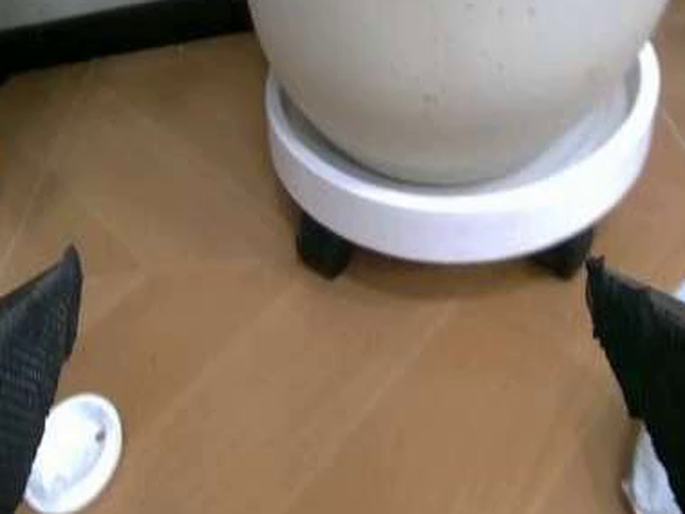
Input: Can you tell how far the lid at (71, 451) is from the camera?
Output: The distance from the camera to the lid at (71, 451) is 51.5 centimetres.
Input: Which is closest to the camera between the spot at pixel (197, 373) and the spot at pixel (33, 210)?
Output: For the spot at pixel (197, 373) versus the spot at pixel (33, 210), closer to the camera is the spot at pixel (197, 373).
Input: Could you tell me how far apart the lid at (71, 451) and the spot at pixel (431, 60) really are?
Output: The 3D distance between the lid at (71, 451) and the spot at pixel (431, 60) comes to 40.7 centimetres.
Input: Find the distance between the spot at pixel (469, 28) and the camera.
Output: The spot at pixel (469, 28) lies at roughly 43.8 centimetres from the camera.
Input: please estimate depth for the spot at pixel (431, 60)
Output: From the lens, the spot at pixel (431, 60) is about 45.6 centimetres away.
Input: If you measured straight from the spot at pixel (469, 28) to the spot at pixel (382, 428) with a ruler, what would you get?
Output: As the crow flies, the spot at pixel (469, 28) to the spot at pixel (382, 428) is 25.8 centimetres.
